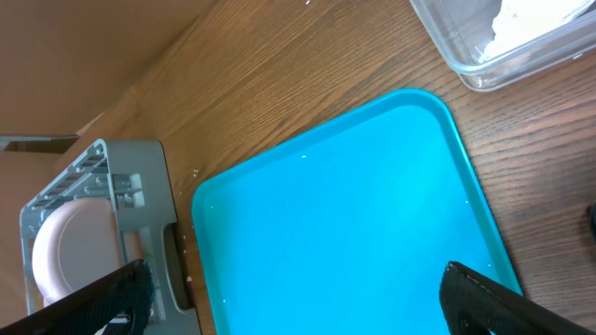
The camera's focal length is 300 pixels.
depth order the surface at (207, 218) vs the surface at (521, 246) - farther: surface at (207, 218)
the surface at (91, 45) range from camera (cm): 53
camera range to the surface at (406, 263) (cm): 32
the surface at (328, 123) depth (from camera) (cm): 37
